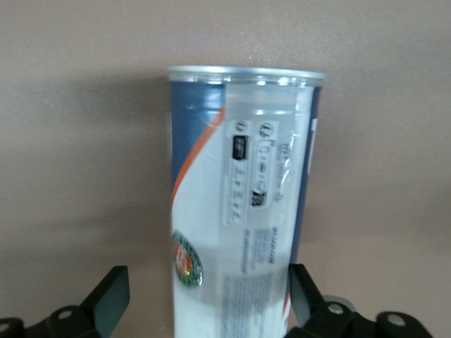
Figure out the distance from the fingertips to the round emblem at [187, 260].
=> 2.9 cm
